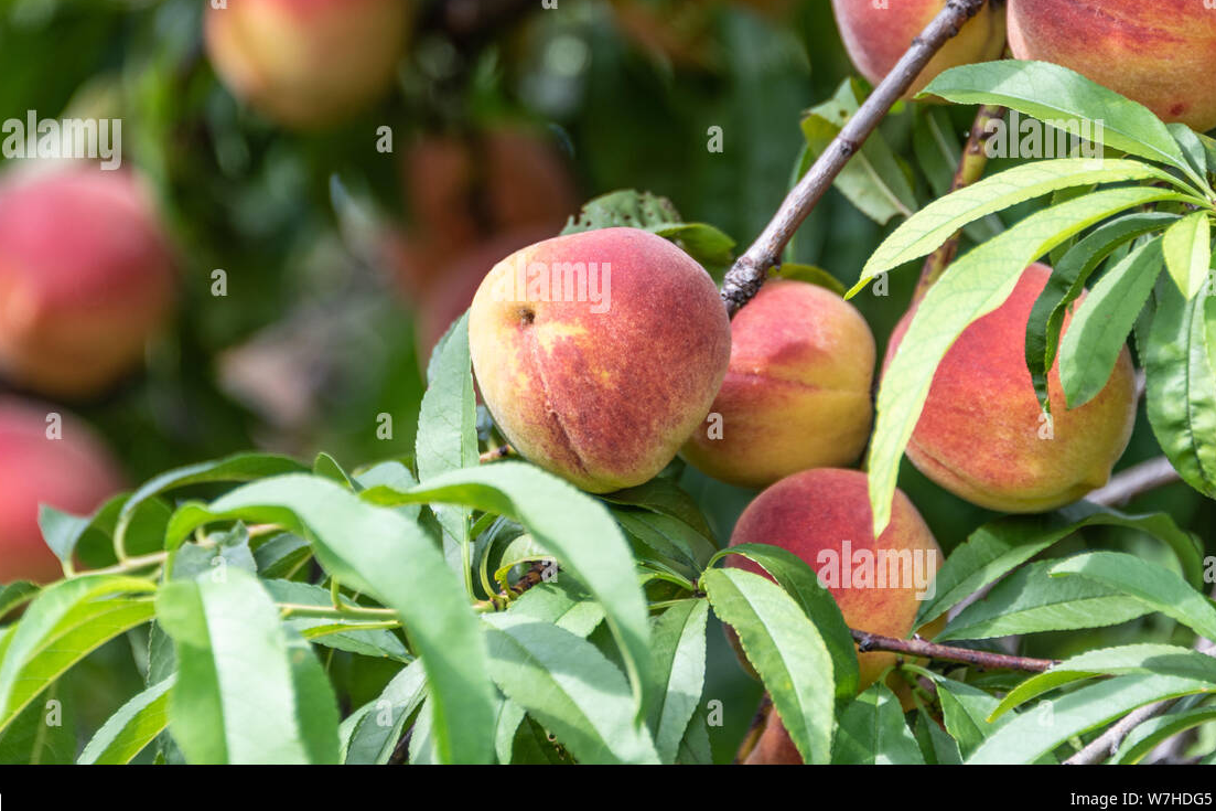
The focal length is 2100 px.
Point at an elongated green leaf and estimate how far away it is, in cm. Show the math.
Pixel: (961, 311)
Edge pixels: (870, 500), (1101, 190)
Span in pixels = √((1101 − 870)² + (500 − 190)²) = 387 px
Real span ≈ 9.0 cm
Distance = focal length × real span ÷ span in pixels = 2100 × 9.0 ÷ 387 = 48.8 cm
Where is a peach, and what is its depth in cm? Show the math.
Pixel: (600, 352)
Edge pixels: (589, 490), (609, 228)
Span in pixels = √((609 − 589)² + (490 − 228)²) = 263 px
Real span ≈ 7.0 cm
Distance = focal length × real span ÷ span in pixels = 2100 × 7.0 ÷ 263 = 55.9 cm
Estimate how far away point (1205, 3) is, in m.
0.57
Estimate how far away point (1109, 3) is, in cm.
57.8
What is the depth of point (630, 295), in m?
0.55
